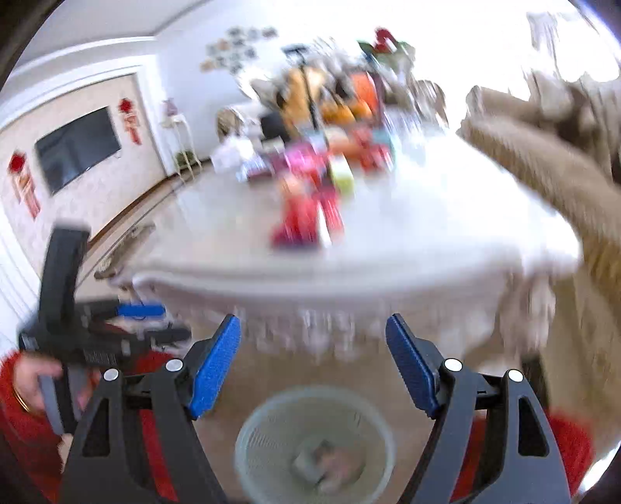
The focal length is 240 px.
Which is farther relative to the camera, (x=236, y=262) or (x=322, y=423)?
(x=322, y=423)

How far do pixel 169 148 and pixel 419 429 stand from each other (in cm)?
411.5

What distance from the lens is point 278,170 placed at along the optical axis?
36.2 centimetres

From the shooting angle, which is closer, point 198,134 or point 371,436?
point 371,436

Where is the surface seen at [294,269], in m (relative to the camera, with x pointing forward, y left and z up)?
(0.220, 0.018, -0.013)

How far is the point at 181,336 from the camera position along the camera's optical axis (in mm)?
163

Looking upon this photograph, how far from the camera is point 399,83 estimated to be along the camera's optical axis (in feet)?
5.05

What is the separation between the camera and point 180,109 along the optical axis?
2.64 metres

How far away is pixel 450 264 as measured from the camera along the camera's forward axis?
0.623ft

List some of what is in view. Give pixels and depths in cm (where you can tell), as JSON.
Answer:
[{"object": "wall-mounted black television screen", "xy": [77, 149]}, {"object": "basket", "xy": [314, 446], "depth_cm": 40.7}, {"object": "large white table", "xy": [388, 256], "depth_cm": 20.9}]

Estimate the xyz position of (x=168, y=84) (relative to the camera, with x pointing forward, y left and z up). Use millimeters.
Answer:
(2363, 2194, 2566)

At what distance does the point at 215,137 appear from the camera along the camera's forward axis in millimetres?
2976

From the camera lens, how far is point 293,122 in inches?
31.54

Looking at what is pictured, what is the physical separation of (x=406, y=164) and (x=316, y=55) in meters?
2.08

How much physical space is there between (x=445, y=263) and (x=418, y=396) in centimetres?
15.2

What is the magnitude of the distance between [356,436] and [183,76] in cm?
405.2

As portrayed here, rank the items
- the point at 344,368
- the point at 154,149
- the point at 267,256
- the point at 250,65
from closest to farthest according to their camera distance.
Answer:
the point at 267,256 < the point at 344,368 < the point at 250,65 < the point at 154,149

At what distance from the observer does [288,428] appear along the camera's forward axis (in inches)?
14.84
